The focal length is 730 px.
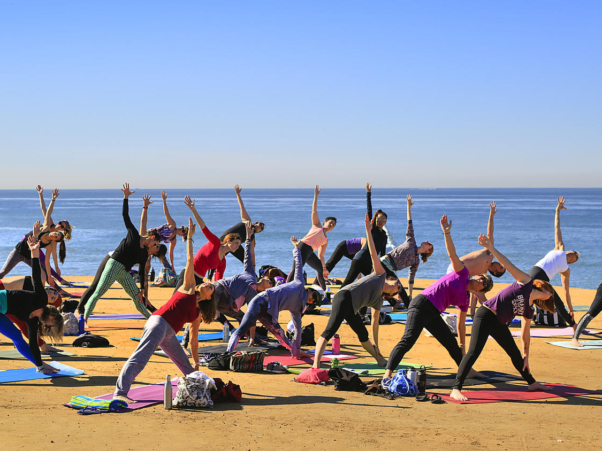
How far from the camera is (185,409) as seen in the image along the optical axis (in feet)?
25.4

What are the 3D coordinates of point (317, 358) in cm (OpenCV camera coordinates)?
(21, 173, 955)

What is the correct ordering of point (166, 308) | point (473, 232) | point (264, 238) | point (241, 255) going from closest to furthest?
1. point (166, 308)
2. point (241, 255)
3. point (264, 238)
4. point (473, 232)

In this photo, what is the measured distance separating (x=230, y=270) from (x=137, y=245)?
584 inches

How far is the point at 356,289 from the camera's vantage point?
31.9 feet

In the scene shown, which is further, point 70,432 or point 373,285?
point 373,285

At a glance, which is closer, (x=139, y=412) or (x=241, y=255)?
(x=139, y=412)

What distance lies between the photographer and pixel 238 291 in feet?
35.3

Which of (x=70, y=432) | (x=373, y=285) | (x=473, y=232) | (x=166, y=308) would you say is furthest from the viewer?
(x=473, y=232)

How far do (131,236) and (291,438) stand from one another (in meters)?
6.80

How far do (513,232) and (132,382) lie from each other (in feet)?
178

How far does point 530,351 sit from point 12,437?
8174 mm

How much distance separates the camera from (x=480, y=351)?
858 centimetres

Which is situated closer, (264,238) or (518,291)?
(518,291)

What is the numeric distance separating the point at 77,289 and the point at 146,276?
5.04m

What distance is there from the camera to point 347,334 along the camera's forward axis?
1343cm

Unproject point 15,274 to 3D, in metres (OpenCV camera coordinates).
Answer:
(-10.23, 1.76, 26.07)

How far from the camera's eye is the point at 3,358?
33.2 ft

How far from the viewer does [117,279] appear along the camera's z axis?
12.6m

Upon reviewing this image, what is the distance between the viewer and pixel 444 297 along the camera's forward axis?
8.76 m

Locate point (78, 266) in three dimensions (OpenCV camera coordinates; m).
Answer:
(-9.29, 1.74, 30.45)

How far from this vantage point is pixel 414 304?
879cm

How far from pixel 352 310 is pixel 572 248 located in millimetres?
36813
